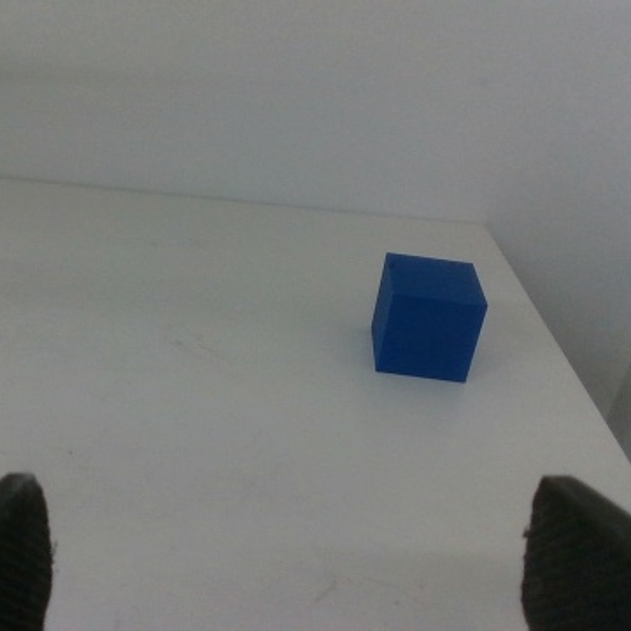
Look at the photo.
Query: Exercise: find the lateral displacement from the fingertips to the blue cube at x=426, y=316.
Result: right 8.7 cm
Query: Estimate how much forward motion is left before the fingertips draw level with the blue cube at x=426, y=316.
Result: 30.4 cm
